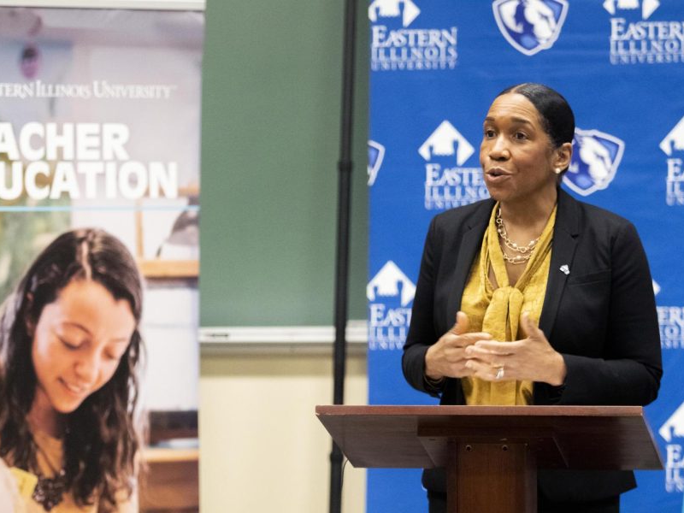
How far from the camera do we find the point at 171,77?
788cm

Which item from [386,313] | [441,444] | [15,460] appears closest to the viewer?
[441,444]

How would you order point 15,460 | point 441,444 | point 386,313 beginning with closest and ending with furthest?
1. point 441,444
2. point 15,460
3. point 386,313

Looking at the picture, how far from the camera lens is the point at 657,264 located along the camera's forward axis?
8766 millimetres

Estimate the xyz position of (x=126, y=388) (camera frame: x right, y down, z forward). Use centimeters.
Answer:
(-73, 45, 770)

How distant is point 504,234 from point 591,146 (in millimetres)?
3639

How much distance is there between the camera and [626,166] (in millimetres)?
8883

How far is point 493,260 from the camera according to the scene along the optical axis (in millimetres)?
5233

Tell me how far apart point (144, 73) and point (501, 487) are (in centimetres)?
389

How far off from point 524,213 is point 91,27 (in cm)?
288

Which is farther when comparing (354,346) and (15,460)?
(354,346)

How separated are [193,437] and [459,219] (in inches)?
106

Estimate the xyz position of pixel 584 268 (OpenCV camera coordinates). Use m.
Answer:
(0.55, 0.03, 5.13)

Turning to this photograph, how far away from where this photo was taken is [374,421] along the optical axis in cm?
416

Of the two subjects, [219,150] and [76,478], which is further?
[219,150]

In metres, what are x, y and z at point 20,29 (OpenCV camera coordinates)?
(-1.10, -0.78, 7.80)

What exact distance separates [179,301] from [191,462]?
1.86 feet

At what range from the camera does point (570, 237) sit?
5207 mm

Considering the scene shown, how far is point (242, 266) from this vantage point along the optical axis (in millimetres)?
9294

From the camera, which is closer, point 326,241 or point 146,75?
point 146,75

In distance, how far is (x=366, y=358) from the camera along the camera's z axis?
9.17 metres

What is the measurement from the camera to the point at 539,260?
521cm

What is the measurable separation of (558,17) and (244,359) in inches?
73.2
